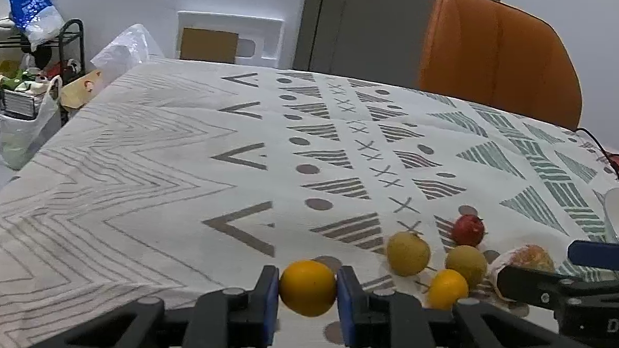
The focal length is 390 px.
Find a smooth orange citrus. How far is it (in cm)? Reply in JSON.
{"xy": [306, 283], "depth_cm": 13.3}
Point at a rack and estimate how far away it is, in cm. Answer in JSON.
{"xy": [72, 31], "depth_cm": 141.9}
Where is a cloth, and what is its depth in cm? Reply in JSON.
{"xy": [196, 175], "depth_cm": 27.1}
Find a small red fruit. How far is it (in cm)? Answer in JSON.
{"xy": [468, 231], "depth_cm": 25.6}
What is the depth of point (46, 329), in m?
0.15
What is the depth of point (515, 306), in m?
0.22
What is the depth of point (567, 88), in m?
0.75
